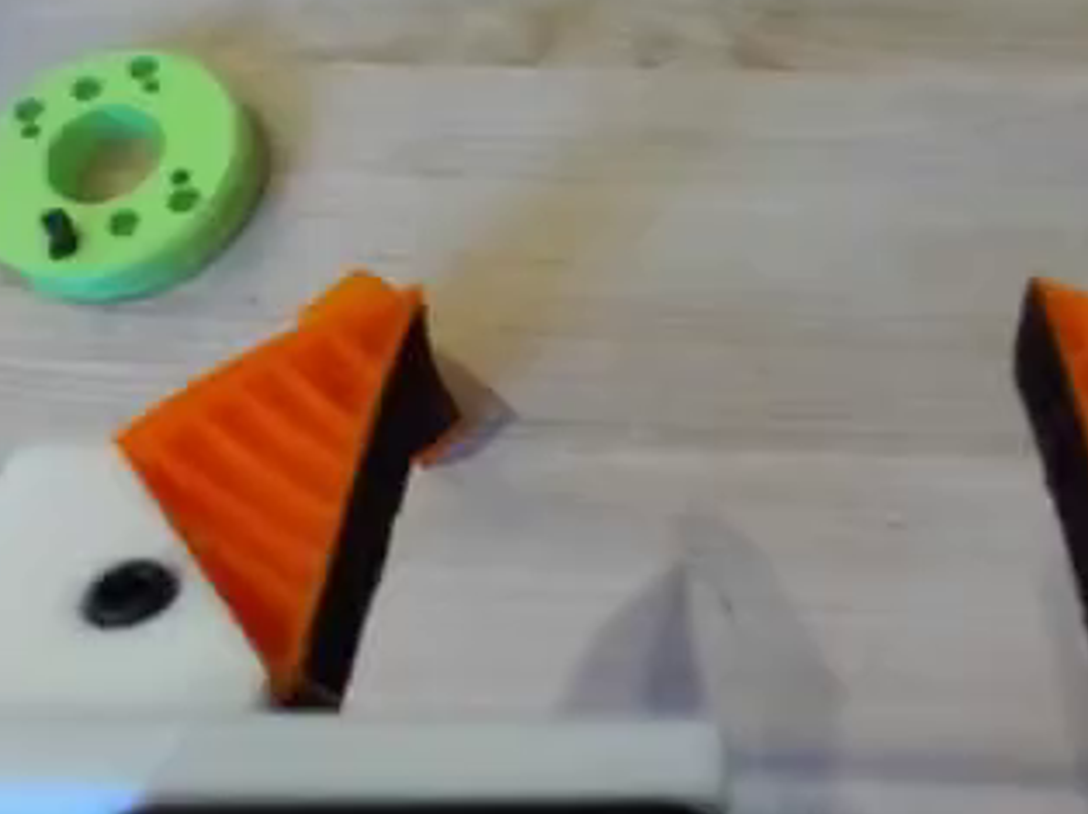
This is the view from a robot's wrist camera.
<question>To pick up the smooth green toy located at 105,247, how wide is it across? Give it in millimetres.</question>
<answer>My estimate is 84 mm.</answer>
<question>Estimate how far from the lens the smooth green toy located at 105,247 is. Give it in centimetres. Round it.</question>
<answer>It's about 39 cm away.</answer>
